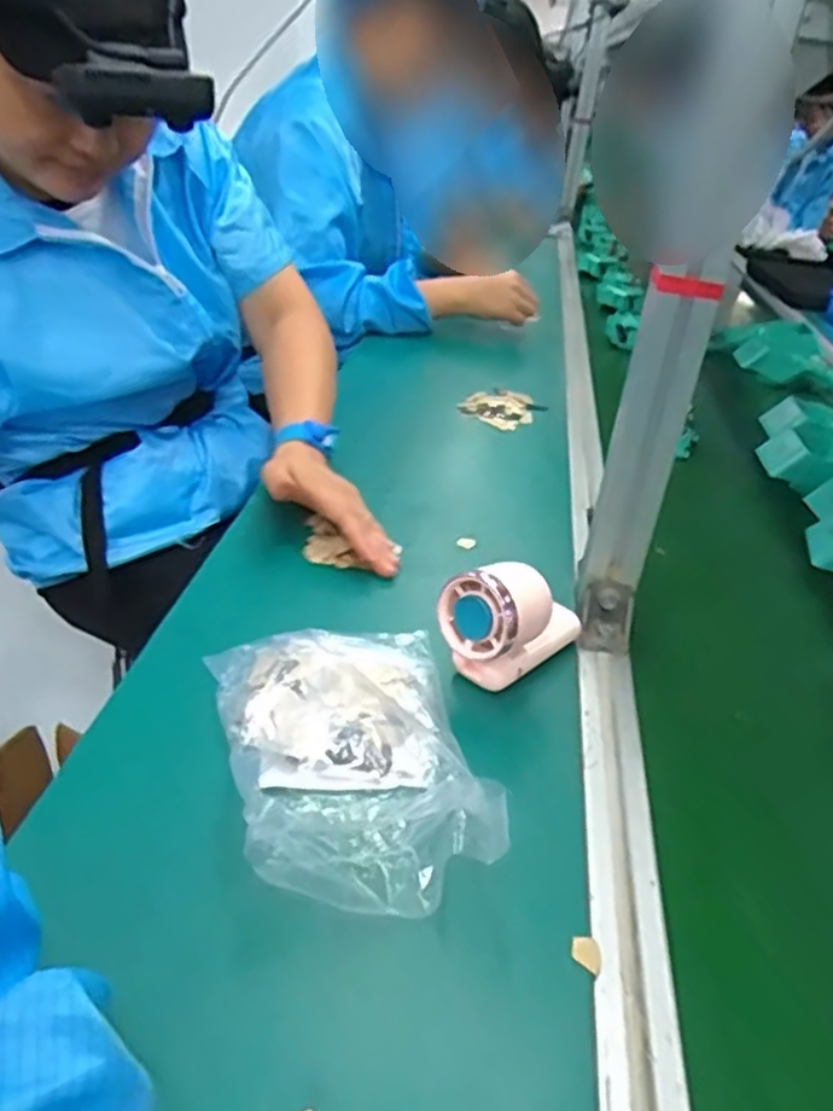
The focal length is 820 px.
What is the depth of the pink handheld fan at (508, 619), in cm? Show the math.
Edges: (451, 657), (550, 589)
True size ≈ 8.3 cm
Size in the image = √((550 − 451)² + (657 − 589)²) = 120 px
Depth = focal length × true size / size in the image = 820 × 8.3 / 120 = 56.7 cm
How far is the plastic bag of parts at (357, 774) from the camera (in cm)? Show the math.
Edges: (238, 794), (506, 794)
True size ≈ 15.4 cm
Size in the image = 506 − 238 = 268 px
Depth = focal length × true size / size in the image = 820 × 15.4 / 268 = 47.1 cm
